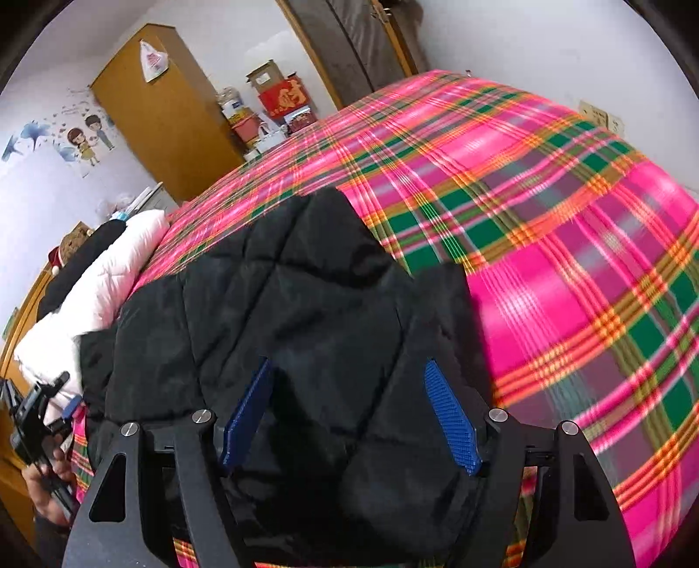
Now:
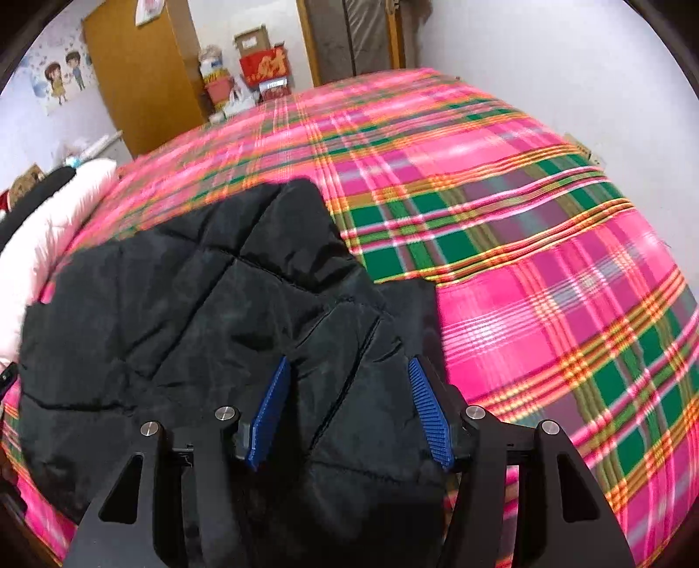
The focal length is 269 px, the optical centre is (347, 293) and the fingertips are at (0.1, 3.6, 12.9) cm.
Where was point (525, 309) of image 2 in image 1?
[553, 277]
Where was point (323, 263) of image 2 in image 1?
[359, 262]
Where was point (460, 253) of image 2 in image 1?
[488, 238]
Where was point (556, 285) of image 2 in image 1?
[580, 250]
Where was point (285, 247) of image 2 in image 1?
[321, 250]
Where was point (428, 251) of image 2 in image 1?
[459, 242]
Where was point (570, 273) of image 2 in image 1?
[592, 236]
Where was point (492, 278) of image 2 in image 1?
[519, 255]
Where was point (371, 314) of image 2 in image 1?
[408, 304]
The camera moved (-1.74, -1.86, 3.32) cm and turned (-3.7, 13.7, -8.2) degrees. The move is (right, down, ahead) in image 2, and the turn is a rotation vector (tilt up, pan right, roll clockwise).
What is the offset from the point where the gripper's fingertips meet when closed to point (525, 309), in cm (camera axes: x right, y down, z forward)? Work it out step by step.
In image 1: (553, 277)
Lens distortion: too large to triangulate
Estimated depth ≈ 20.1 cm
Right of the camera ≈ 15.8 cm
Down from the camera ≈ 1.4 cm
From the fingertips = (right, down, depth) - fingertips = (15.8, 1.4, 20.1) - (0.1, 3.6, 12.9) = (15.7, -2.2, 7.2) cm
Between the fingers? no
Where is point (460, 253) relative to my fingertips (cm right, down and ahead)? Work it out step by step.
In image 1: (488, 238)
Lens distortion: too large to triangulate
Estimated depth ≈ 24.9 cm
Right of the camera ≈ 11.2 cm
Down from the camera ≈ -3.9 cm
From the fingertips = (right, down, depth) - fingertips = (11.2, -3.9, 24.9) - (0.1, 3.6, 12.9) = (11.1, -7.5, 12.0) cm
Between the fingers? no
